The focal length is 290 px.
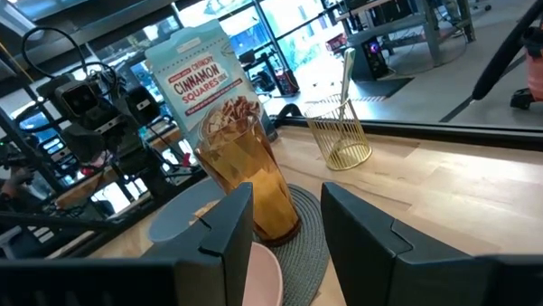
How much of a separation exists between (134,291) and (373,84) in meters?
3.314

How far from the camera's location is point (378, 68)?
3206mm

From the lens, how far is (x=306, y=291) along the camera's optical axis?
11.70 inches

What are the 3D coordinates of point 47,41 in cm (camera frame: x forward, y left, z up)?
(335.5, 264.6, 131.9)

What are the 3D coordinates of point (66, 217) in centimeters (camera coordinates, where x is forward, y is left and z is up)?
(64.6, 46.1, -14.5)

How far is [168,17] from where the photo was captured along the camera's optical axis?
148.32 inches

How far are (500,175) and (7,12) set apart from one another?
13.068ft

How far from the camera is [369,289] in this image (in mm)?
72

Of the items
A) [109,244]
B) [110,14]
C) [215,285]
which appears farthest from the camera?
[110,14]

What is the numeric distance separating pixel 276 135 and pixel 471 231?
0.525m

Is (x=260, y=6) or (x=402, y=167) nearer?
(x=402, y=167)

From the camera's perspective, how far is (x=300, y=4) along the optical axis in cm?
397.2

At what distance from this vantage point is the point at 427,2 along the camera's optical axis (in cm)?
259.4

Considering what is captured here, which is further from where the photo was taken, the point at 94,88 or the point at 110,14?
the point at 110,14

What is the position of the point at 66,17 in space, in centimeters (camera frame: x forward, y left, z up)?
(339.0, 244.6, 161.3)

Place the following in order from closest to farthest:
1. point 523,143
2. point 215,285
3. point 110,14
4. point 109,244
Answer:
point 215,285 < point 523,143 < point 109,244 < point 110,14

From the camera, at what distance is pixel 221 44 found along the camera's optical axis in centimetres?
64.3

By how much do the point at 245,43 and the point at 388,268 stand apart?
421.9 cm

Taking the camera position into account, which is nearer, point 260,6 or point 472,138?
point 472,138

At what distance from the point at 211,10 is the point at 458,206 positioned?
13.666 feet

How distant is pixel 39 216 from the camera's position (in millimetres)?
611

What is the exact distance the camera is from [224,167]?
331 millimetres

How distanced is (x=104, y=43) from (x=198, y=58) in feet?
12.329
